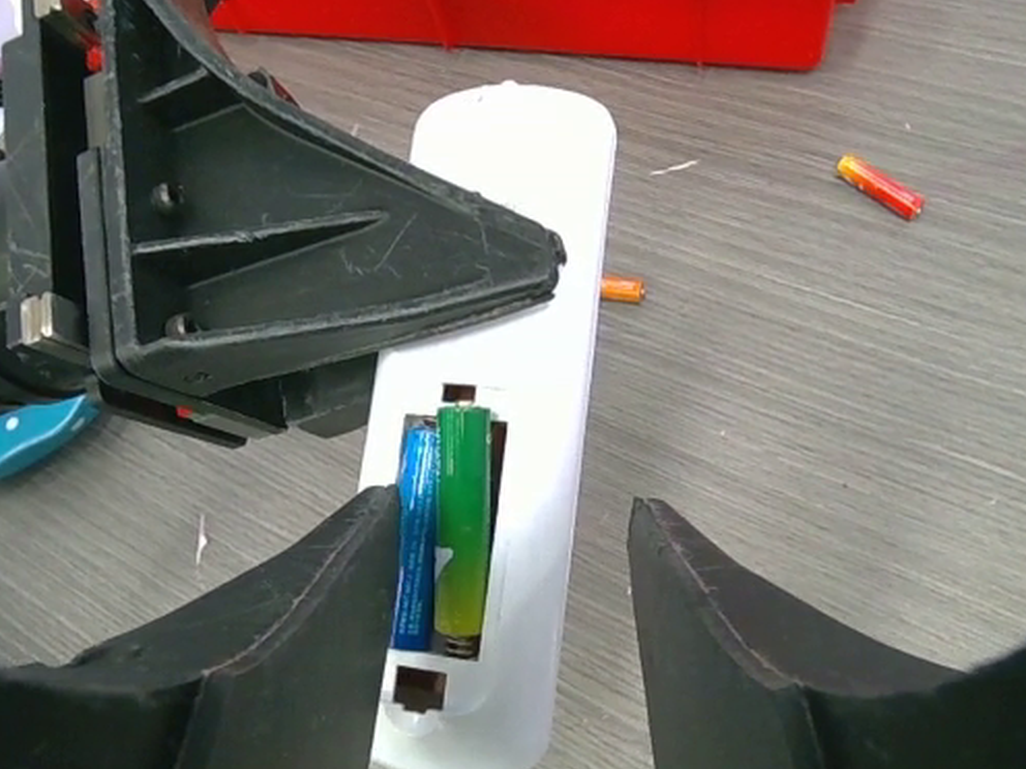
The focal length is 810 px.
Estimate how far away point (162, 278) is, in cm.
15.7
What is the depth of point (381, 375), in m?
0.163
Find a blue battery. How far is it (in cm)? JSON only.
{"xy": [420, 470], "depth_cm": 15.4}
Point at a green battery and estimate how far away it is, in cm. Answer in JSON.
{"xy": [462, 422], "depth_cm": 15.0}
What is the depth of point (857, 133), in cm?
39.3
